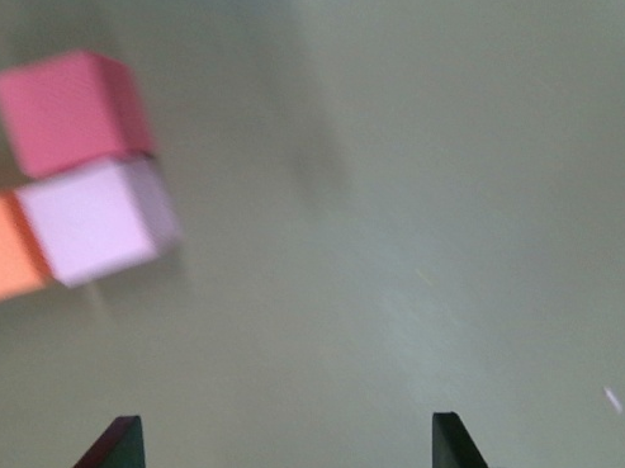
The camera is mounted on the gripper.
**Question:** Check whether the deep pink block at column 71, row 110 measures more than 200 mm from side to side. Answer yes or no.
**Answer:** no

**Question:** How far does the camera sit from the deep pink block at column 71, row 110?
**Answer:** around 0.29 m

